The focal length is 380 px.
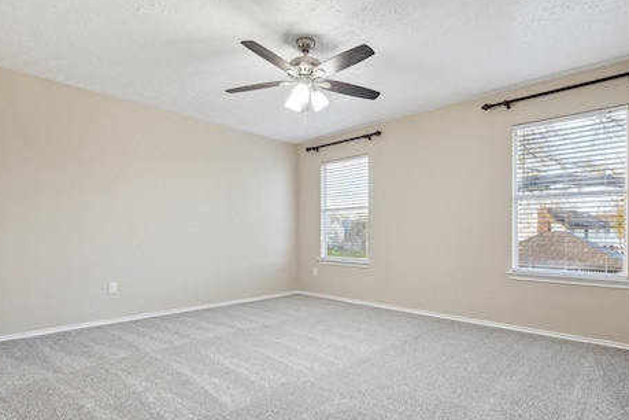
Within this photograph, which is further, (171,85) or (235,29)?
(171,85)

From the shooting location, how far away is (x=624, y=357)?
9.75 ft

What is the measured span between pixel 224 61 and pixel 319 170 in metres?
2.84

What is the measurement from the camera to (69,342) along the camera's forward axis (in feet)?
11.3

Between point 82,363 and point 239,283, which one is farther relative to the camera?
point 239,283

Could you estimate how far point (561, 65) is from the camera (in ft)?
11.4

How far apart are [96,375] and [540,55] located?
434cm

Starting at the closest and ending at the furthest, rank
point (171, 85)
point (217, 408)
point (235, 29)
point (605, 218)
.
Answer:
point (217, 408) < point (235, 29) < point (605, 218) < point (171, 85)

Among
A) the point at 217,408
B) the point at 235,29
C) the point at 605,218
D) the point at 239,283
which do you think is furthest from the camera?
the point at 239,283

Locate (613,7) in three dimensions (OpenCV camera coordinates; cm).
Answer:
(202, -136, 260)

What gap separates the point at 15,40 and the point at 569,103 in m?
4.85

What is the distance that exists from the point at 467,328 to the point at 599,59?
2.76 m

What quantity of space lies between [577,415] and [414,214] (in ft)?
9.67

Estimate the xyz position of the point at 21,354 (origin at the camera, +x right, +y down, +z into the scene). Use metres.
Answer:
(-2.42, 1.20, 3.09)

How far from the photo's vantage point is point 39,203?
12.4 feet

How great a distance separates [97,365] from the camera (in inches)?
112

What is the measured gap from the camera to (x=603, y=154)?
3446 millimetres

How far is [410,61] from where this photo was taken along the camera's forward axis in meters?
3.40

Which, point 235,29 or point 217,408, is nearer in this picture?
point 217,408

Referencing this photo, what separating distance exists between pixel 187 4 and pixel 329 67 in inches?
40.8

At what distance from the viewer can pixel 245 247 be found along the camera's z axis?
5.58m

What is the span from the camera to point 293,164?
20.8 feet

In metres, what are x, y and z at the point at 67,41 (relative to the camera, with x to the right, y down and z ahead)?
(-1.97, -1.33, 3.13)
